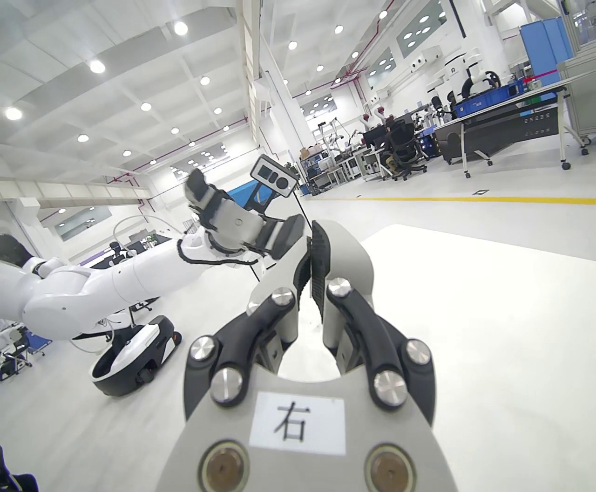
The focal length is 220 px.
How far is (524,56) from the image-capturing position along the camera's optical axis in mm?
4775

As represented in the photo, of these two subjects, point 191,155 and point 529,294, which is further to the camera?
point 191,155

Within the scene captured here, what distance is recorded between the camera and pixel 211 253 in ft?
1.02

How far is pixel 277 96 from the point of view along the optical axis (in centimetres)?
517.6

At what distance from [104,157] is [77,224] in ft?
6.46

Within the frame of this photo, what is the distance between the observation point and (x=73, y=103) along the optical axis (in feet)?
10.79

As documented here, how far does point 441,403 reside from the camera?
0.20 meters

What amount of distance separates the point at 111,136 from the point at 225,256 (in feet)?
19.70

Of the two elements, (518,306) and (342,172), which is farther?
(342,172)

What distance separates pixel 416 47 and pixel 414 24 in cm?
57.2

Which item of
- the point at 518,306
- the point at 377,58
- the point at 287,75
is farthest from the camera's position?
the point at 377,58

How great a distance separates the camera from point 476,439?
0.16 meters

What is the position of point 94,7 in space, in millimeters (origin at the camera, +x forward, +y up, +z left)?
(2341, 2788, 2574)

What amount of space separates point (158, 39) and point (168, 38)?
0.506ft

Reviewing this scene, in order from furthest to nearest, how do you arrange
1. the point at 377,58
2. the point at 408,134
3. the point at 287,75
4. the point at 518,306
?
1. the point at 377,58
2. the point at 287,75
3. the point at 408,134
4. the point at 518,306

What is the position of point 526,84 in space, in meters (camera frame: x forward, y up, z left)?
(1.907, 1.392, -2.165)

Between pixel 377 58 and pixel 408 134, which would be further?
pixel 377 58

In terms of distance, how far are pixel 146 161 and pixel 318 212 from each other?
4884 millimetres

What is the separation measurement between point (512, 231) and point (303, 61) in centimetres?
626.9

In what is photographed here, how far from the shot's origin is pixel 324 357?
334mm

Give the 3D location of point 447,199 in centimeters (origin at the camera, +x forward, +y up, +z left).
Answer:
(237.5, 35.0, -161.3)

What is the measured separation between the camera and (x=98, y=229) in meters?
5.40

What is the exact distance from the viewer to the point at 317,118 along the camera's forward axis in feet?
22.36
